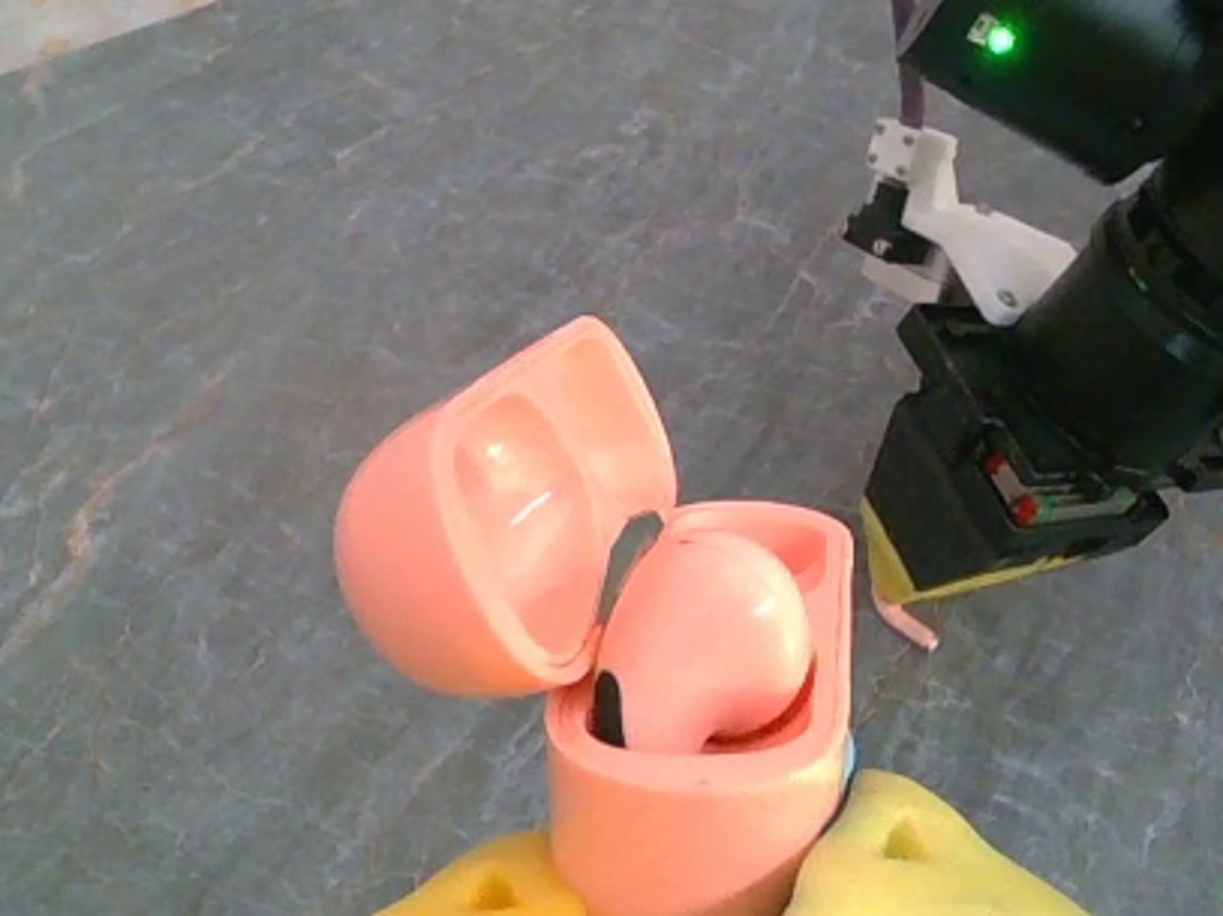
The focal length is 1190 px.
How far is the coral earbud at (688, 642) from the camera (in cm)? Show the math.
True span ≈ 1.5 cm
Edges: (602, 642), (809, 642)
Span in pixels = 809 - 602 = 207 px
Depth = focal length · true span / span in pixels = 1190 · 1.5 / 207 = 8.6 cm
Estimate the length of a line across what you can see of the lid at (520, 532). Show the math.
True span ≈ 2.1 cm
Edges: (439, 402), (594, 649)
Span in pixels = √((594 - 439)² + (649 - 402)²) = 292 px
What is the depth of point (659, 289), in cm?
49.1
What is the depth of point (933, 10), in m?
0.254
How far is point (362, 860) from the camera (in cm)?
33.1
